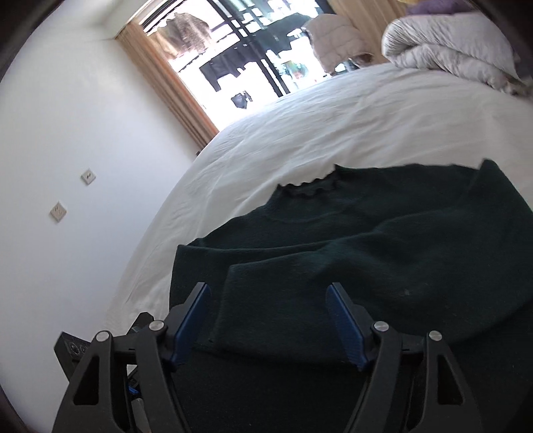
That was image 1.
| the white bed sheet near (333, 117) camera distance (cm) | 41.9 |
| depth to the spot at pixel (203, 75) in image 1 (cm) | 242.7 |
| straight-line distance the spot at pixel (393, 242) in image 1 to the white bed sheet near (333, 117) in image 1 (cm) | 39.3 |
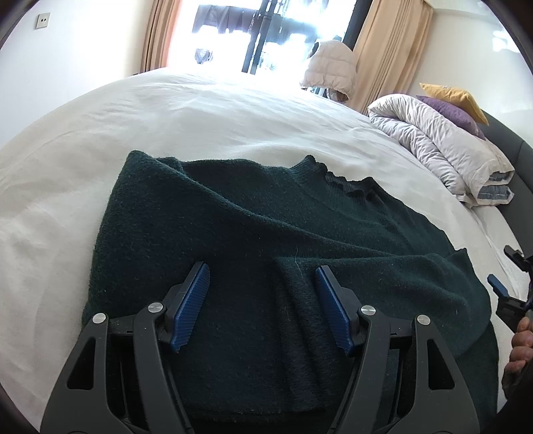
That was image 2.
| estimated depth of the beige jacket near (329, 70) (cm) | 152.4 |
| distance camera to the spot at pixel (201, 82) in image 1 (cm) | 248.2 |
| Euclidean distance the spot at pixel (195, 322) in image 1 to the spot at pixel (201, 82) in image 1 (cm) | 351.2 |
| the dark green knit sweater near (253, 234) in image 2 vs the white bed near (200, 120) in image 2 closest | dark green knit sweater |
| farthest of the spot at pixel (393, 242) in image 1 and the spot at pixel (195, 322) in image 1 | spot at pixel (393, 242) in image 1 |
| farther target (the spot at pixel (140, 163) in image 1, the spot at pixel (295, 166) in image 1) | spot at pixel (140, 163) in image 1 |
